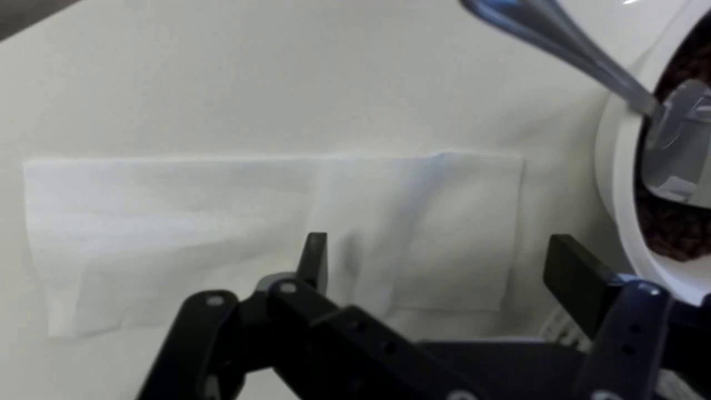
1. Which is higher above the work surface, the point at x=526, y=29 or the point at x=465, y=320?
the point at x=526, y=29
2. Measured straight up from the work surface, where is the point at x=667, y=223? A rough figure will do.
18 mm
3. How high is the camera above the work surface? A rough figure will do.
187 mm
